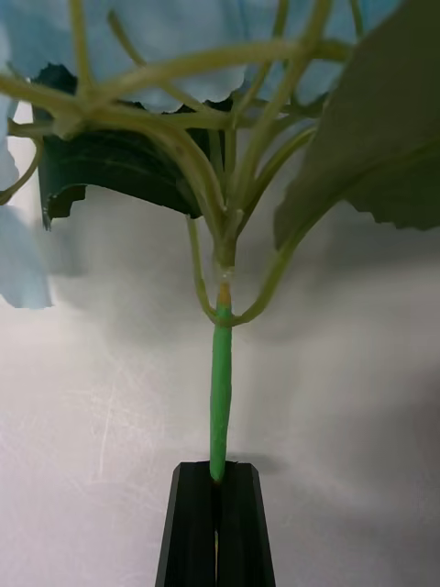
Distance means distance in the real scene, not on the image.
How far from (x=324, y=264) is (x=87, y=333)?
0.260 ft

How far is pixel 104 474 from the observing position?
0.415ft

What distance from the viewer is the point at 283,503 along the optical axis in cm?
11.3

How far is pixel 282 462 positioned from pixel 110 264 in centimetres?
8.2

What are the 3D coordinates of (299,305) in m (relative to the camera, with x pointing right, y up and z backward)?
(0.023, -0.003, -0.103)

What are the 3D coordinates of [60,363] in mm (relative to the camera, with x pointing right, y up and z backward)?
(-55, -24, -124)

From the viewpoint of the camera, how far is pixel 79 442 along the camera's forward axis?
5.01 inches

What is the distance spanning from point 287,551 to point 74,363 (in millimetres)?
93

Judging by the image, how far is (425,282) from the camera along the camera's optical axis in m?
0.095

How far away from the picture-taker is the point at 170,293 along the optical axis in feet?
0.366

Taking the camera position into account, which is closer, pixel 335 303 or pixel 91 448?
pixel 335 303

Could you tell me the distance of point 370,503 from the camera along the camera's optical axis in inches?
4.20

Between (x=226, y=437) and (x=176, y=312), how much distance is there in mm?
43

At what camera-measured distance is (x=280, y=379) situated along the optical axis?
0.353 feet

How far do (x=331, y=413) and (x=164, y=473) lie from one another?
2.35 inches

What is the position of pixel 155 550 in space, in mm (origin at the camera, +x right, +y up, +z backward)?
(-22, -91, -126)

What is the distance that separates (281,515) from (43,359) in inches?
3.74

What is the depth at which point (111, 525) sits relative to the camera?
12.9 cm

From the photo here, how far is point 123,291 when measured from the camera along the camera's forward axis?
11.5cm

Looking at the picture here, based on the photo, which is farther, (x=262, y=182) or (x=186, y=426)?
(x=186, y=426)

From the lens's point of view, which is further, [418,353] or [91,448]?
[91,448]
